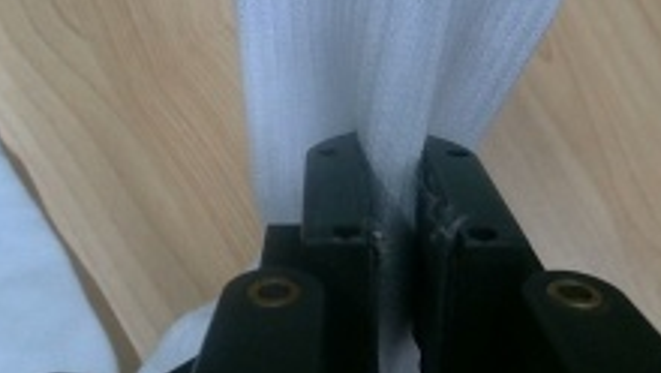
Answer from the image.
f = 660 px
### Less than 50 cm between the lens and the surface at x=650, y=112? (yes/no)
Yes.

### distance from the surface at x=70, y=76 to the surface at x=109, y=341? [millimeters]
Roughly 94 mm in a straight line.

